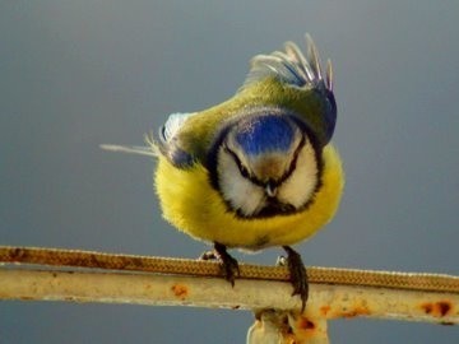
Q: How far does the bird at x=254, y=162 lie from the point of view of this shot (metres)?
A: 0.458 metres
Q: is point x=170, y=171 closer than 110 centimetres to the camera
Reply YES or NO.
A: YES
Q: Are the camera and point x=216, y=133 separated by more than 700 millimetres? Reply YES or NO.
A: NO
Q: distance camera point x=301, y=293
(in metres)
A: 0.350 metres
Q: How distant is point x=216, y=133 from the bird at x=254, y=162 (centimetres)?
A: 2.9 centimetres
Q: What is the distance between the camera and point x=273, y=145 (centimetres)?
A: 46.1 centimetres
